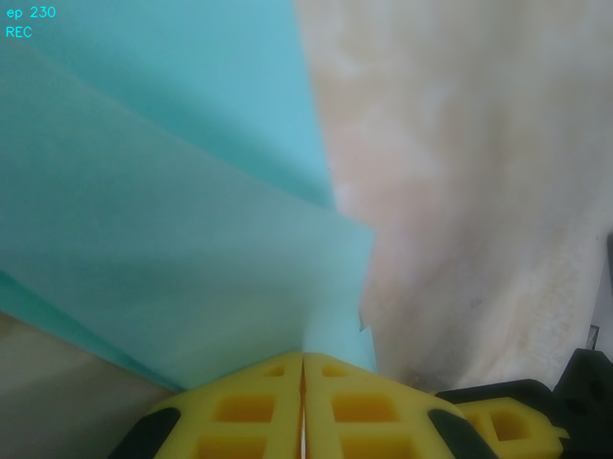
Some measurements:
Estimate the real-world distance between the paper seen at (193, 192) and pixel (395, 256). 7.7 centimeters
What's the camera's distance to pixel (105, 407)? 6.4 centimeters
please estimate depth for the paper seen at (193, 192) 6.3 centimeters
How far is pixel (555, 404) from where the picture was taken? 11.0 centimeters
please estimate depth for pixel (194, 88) 6.2 centimeters
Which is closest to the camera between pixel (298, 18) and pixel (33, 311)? Pixel (33, 311)
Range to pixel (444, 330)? 15.9 centimeters
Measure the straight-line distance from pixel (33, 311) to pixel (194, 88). 4.2 centimeters
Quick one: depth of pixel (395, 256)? 12.1 centimeters
